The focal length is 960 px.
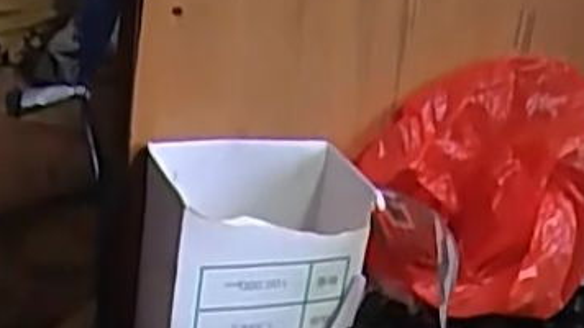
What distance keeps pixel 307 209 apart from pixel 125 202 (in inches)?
16.86

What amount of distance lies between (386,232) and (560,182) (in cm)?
11.3

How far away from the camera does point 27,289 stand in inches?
41.08

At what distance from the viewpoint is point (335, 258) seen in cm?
55.7

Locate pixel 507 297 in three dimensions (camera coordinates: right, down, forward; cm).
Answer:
(12.6, 7.8, 56.2)

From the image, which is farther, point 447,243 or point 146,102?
point 146,102

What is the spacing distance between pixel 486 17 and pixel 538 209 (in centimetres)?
16.6

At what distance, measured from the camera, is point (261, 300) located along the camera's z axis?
553 mm

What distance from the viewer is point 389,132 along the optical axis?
624mm

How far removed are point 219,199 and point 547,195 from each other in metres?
0.201

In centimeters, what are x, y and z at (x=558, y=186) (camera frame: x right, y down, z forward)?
(16.3, 1.4, 59.0)

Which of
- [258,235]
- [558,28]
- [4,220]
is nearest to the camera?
[258,235]

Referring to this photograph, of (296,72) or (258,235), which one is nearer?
(258,235)

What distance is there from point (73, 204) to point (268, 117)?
430 mm

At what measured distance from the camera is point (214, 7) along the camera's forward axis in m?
0.547

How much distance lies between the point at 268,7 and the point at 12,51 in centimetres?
55.0

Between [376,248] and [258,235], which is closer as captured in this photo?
[258,235]

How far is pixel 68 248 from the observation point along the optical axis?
3.364 feet

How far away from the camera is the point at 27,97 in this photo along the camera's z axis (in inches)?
20.83

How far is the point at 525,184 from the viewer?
59.5cm

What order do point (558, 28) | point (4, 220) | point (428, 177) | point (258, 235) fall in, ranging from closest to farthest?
point (258, 235) < point (428, 177) < point (558, 28) < point (4, 220)

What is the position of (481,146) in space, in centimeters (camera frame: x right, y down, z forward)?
(12.1, -1.1, 61.5)

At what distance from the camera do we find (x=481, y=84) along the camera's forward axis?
24.77 inches
